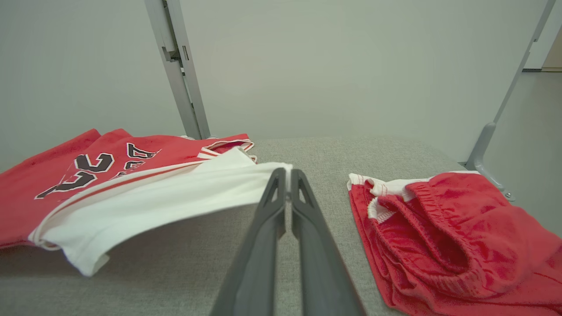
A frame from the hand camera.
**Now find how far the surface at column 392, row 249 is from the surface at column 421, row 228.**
Approximately 3.4 centimeters.

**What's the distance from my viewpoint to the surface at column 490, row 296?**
13.9 centimeters or so.

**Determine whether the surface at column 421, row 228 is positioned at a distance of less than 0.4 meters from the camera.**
Yep

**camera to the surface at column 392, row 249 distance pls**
Close to 17.2 centimeters.

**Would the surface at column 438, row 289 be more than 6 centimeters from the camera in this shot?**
Yep

